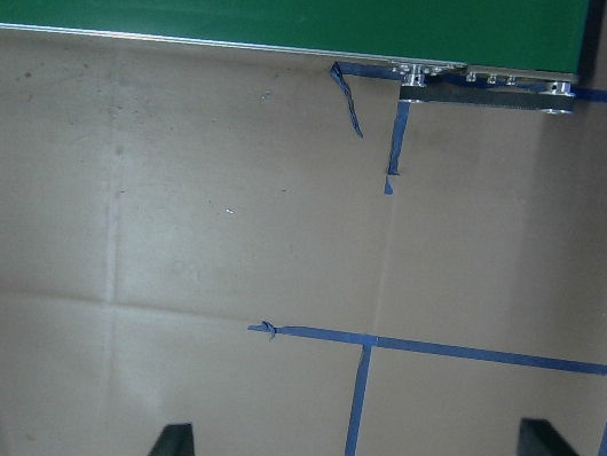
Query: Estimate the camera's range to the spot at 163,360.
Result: 0.516 metres
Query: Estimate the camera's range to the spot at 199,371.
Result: 0.515 metres
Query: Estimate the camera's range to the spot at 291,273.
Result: 0.491 metres
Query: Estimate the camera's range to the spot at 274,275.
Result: 0.492 metres
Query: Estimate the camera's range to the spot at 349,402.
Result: 0.508 metres
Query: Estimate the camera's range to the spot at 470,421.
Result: 0.502 metres
